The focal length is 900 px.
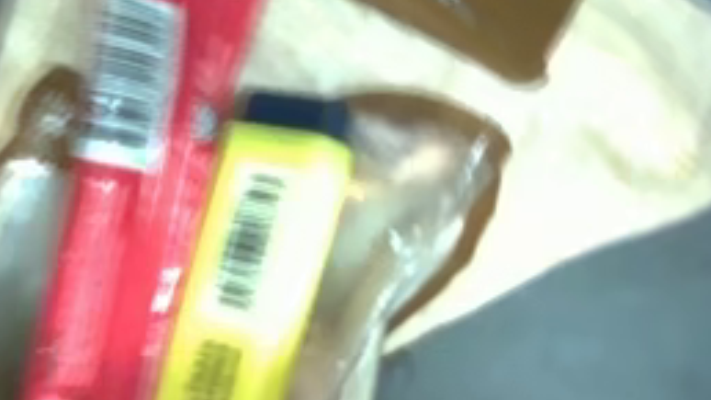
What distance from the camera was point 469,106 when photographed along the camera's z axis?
187mm

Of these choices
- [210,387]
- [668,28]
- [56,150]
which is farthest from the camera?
[668,28]

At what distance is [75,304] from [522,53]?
10.2 cm

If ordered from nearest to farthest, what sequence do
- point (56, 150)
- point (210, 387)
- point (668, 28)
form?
point (210, 387) → point (56, 150) → point (668, 28)

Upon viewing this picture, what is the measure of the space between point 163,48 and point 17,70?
3.9 centimetres

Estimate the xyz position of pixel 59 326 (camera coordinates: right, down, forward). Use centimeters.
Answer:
(-5.7, 2.4, 16.5)

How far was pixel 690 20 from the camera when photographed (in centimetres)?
20.9

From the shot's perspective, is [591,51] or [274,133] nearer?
[274,133]

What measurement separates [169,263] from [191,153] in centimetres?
2.2

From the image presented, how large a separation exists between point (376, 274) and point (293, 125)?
0.109ft

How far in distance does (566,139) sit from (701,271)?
0.047 meters

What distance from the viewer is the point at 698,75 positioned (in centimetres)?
20.7

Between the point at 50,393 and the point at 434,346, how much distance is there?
0.089 meters

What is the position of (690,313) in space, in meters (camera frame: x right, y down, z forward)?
(0.072, 0.025, 0.213)

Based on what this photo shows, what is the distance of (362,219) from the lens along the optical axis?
177mm

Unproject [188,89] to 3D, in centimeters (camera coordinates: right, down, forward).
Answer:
(-3.3, -2.1, 17.2)

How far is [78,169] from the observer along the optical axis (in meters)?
0.168

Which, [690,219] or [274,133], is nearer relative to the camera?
[274,133]

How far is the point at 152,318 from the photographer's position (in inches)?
6.63

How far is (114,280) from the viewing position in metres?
0.168

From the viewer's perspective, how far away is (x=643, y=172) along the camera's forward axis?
203 mm

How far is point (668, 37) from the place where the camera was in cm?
20.6
